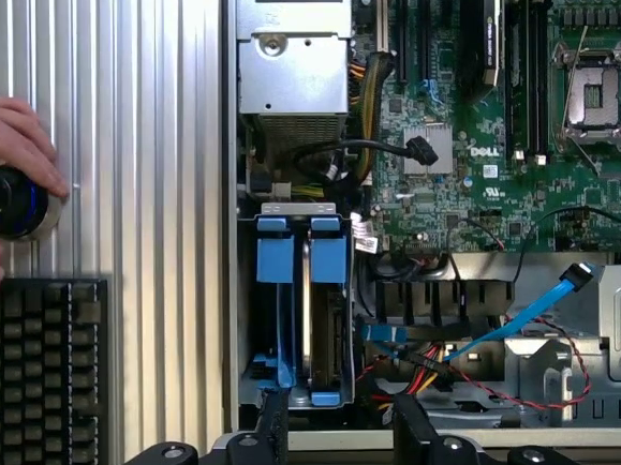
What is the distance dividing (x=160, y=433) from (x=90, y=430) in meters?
0.065

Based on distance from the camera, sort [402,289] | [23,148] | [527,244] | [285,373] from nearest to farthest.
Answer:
[285,373]
[402,289]
[23,148]
[527,244]

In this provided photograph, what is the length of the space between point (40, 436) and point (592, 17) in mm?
631

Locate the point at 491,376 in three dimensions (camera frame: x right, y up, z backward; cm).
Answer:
(13.4, -10.7, -30.9)

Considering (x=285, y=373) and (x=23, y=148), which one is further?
(x=23, y=148)

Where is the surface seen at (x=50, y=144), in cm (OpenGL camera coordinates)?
(-24.9, 8.5, -40.1)

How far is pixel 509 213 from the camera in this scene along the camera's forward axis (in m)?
0.395

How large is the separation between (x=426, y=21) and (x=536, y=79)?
0.114m

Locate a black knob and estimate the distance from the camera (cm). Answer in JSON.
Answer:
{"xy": [5, 204], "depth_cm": 35.4}

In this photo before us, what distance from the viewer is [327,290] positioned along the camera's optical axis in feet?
0.845

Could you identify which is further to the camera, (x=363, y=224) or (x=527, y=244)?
(x=527, y=244)

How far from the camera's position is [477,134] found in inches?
15.60

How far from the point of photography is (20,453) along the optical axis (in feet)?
1.207

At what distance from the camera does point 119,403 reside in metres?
0.406

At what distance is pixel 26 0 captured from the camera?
0.416 metres

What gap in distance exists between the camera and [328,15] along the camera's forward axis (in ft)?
0.807

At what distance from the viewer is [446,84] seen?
0.397m

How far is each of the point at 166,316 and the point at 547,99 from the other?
1.364 feet
